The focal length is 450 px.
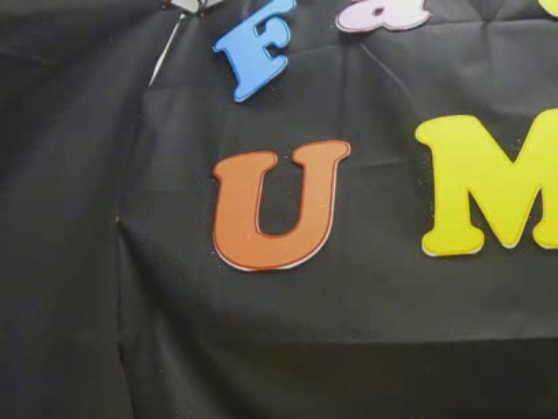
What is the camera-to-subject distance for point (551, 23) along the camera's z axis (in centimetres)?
74.9

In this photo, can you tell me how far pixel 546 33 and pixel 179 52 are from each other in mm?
987

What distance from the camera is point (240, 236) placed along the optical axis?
2.897 feet

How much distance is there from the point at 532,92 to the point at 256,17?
828 mm

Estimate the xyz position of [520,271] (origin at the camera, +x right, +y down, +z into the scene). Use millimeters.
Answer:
(395, 108, 633)

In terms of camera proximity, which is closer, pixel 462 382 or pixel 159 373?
pixel 462 382

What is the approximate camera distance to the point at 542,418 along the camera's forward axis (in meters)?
0.553

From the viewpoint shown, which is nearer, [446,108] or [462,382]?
[462,382]

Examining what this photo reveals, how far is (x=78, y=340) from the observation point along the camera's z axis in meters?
0.810

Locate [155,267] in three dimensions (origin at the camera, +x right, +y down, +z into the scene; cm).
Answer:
(-27.7, 12.7, 93.6)

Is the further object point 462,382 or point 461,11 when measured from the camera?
point 461,11

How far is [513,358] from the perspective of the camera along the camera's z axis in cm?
59.7

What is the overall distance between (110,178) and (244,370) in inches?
23.10

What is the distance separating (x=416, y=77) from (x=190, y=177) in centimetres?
53.9

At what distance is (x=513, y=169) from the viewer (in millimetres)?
689

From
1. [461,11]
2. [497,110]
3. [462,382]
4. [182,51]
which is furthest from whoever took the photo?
[182,51]

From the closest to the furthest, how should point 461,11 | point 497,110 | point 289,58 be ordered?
1. point 497,110
2. point 461,11
3. point 289,58

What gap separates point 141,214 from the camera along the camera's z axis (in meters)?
1.001

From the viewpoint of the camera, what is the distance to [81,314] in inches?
32.99

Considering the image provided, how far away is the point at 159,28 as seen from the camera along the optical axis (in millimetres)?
1237

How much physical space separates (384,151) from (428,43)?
317mm

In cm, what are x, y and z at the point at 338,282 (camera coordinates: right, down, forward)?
(10.5, 14.7, 76.1)

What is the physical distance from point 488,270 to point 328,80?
1.947ft
